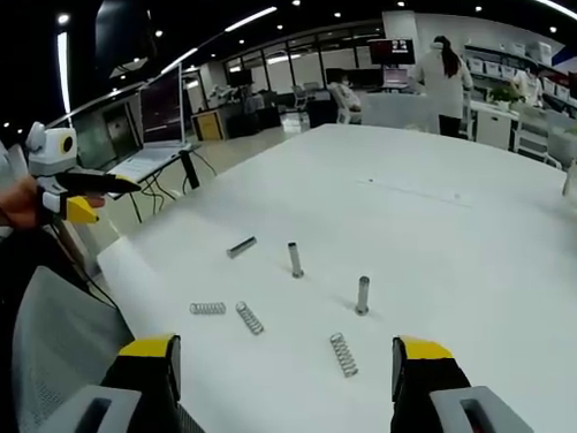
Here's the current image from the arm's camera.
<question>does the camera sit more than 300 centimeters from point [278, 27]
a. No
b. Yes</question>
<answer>b</answer>
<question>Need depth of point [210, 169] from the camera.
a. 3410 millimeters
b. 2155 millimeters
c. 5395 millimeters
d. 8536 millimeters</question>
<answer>a</answer>
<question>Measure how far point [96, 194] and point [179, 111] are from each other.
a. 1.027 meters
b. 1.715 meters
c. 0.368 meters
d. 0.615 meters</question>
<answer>c</answer>
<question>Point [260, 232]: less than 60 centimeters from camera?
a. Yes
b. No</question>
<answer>a</answer>
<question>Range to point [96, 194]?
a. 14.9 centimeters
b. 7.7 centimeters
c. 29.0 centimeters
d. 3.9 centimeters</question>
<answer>c</answer>
